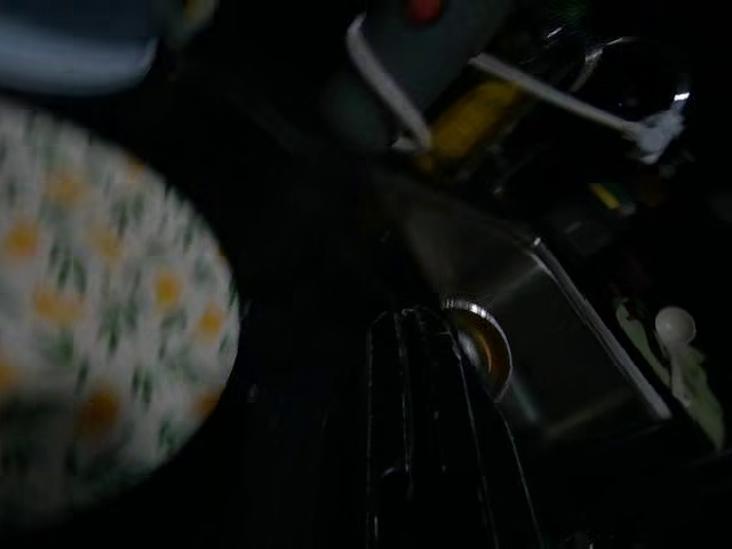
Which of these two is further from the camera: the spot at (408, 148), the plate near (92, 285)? the spot at (408, 148)
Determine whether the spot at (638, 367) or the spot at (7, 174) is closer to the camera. the spot at (7, 174)
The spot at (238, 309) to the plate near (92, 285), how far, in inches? roughly 2.8 inches
